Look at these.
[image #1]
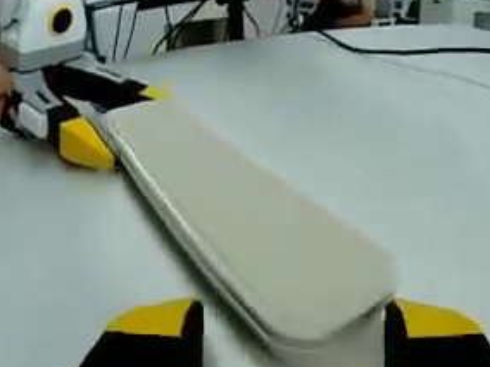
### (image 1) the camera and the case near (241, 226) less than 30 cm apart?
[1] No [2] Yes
2

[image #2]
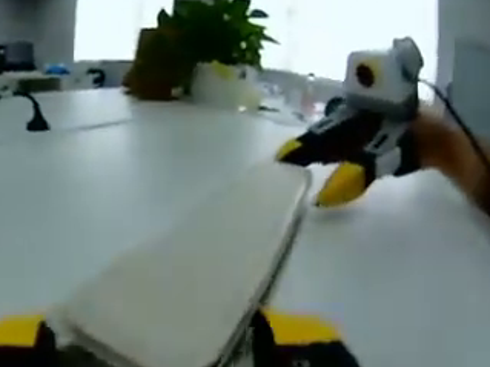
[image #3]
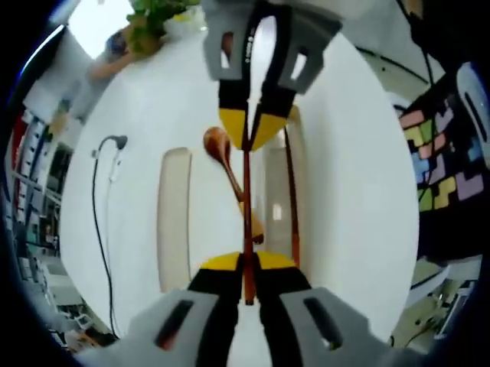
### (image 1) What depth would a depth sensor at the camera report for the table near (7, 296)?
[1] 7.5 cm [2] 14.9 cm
2

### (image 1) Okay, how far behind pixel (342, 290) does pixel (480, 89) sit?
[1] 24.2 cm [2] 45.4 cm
1

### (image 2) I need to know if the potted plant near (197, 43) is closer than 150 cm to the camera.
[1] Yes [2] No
1

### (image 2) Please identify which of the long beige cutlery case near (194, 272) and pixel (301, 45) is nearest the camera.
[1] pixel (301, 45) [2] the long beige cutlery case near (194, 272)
2

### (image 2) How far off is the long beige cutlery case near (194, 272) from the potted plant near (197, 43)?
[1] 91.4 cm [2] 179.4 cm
1

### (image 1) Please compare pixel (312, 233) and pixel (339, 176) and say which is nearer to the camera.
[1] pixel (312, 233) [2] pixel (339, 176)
1

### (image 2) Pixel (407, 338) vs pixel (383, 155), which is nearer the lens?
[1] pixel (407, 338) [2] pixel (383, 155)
1

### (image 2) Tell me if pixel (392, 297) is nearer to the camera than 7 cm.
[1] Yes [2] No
2

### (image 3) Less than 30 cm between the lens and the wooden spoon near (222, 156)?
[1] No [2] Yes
2

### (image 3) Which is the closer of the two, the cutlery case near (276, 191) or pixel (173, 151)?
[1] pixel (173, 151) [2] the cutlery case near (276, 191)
2

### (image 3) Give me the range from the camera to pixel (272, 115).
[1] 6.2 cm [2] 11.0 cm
2

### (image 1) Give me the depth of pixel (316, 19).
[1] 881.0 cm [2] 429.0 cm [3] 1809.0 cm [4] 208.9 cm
4

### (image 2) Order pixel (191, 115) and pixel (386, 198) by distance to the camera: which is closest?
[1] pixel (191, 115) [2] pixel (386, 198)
2

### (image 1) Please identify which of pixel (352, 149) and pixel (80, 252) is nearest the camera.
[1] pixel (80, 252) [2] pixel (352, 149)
1

